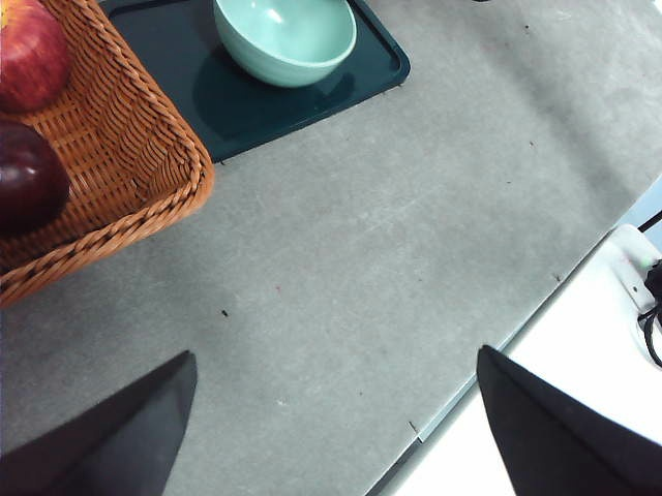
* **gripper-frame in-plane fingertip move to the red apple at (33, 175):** 16 cm left and 2 cm up
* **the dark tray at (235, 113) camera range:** 39 cm
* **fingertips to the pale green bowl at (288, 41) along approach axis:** 37 cm
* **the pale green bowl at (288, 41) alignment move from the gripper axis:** 5 cm left and 10 cm up
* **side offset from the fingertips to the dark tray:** 9 cm left
